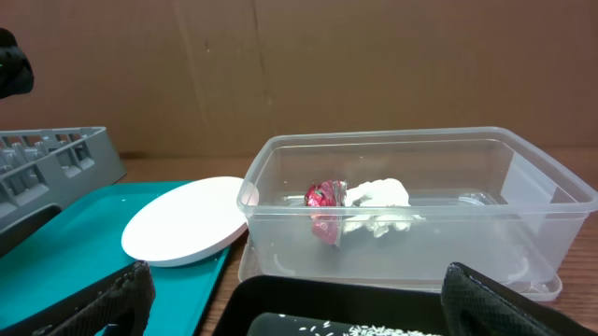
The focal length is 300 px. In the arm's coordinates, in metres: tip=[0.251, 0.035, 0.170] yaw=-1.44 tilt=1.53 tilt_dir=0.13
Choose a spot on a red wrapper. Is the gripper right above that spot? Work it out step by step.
Red wrapper: pixel (327, 194)
Spot straight below the gripper: below the image
Gap right in the image ≈ 0.026 m
Gap up in the image ≈ 0.276 m
Image right, in the arm's axes = (cos(yaw), sin(yaw)) = (cos(-1.44), sin(-1.44)) = (0.130, -0.991)
Image up, in the arm's axes = (-sin(yaw), cos(yaw)) = (0.991, 0.130)
Move = gap right × image right + gap up × image up = 0.026 × (0.130, -0.991) + 0.276 × (0.991, 0.130) = (0.277, 0.010) m
Target = tip + move = (0.251, 0.035) + (0.277, 0.010) = (0.528, 0.045) m
Distance to move = √(0.277² + 0.010²) = 0.277 m
Lined up (within 0.02 m)? 0.277 ≥ 0.02, so no
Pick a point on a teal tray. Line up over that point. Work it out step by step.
Teal tray: pixel (71, 253)
Spot straight below the gripper: below the image
Gap right in the image ≈ -0.326 m
Gap up in the image ≈ 0.240 m
Image right, in the arm's axes = (cos(yaw), sin(yaw)) = (cos(-1.44), sin(-1.44)) = (0.130, -0.991)
Image up, in the arm's axes = (-sin(yaw), cos(yaw)) = (0.991, 0.130)
Move = gap right × image right + gap up × image up = -0.326 × (0.130, -0.991) + 0.240 × (0.991, 0.130) = (0.195, 0.354) m
Target = tip + move = (0.251, 0.035) + (0.195, 0.354) = (0.446, 0.389) m
Distance to move = √(0.195² + 0.354²) = 0.404 m
Lined up before moving (within 0.02 m)? 0.404 ≥ 0.02, so no
